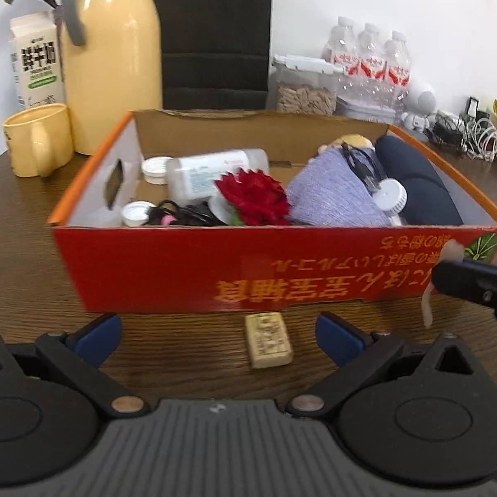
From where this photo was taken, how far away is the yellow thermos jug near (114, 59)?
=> roughly 31.5 cm
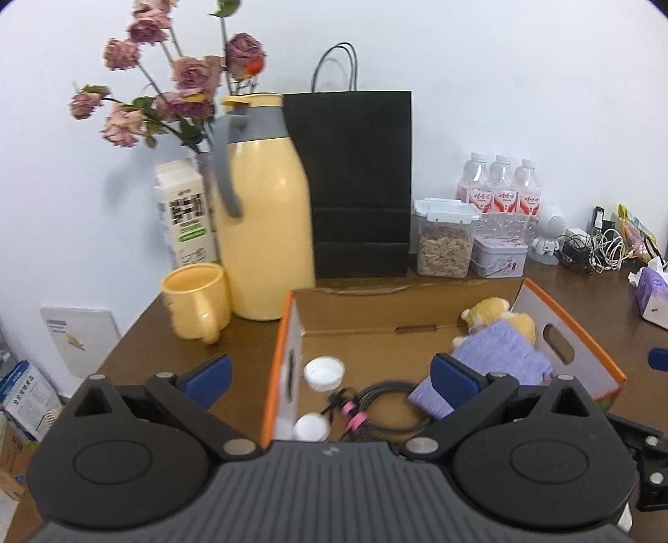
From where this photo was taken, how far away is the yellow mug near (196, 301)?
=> roughly 36.6 cm
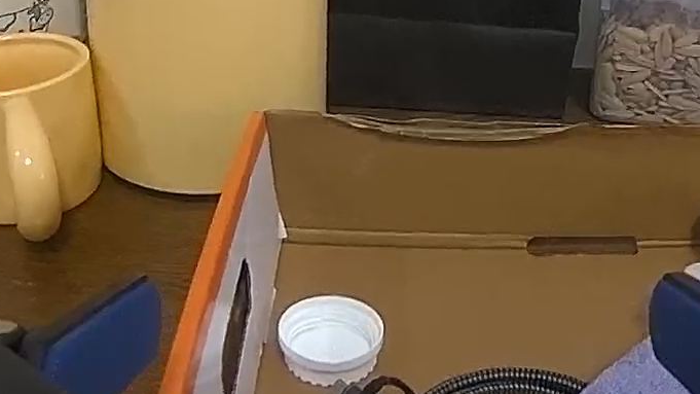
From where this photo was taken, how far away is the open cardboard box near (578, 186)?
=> roughly 37.0 cm
